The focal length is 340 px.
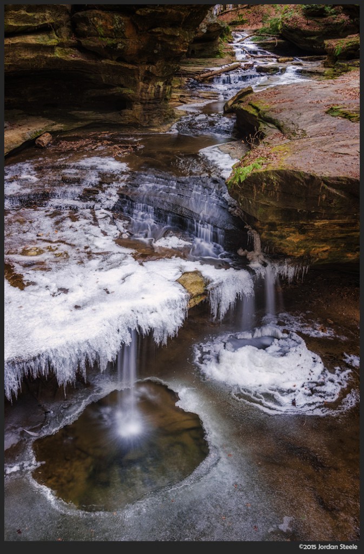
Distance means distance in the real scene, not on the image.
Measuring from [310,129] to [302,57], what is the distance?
51.1 feet

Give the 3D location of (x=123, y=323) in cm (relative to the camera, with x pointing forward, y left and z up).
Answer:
(521, 91, -73)

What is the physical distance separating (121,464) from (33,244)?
452 centimetres

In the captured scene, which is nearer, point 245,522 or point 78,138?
point 245,522

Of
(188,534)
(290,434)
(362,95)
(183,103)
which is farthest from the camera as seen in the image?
(183,103)

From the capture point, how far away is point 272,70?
17500 millimetres

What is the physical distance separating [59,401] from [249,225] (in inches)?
190

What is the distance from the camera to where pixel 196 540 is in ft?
11.1

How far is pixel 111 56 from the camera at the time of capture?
1014 centimetres

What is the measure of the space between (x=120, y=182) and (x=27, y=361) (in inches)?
212

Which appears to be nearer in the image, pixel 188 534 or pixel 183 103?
pixel 188 534

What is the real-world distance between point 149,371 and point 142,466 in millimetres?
1578

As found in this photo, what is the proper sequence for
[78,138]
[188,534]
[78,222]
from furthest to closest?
1. [78,138]
2. [78,222]
3. [188,534]

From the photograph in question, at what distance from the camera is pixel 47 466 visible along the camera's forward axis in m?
4.02

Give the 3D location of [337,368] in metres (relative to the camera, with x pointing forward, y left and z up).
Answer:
(5.49, -2.55, -1.50)

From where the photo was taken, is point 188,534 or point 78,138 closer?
point 188,534

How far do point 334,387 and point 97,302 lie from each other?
156 inches

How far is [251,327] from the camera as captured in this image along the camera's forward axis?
6406 mm

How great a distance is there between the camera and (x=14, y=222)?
7.36 meters

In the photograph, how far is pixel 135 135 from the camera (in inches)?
464

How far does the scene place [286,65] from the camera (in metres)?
17.8

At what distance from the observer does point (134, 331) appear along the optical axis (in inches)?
209

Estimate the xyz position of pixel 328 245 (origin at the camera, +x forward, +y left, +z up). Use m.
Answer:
(6.27, -2.73, 0.59)
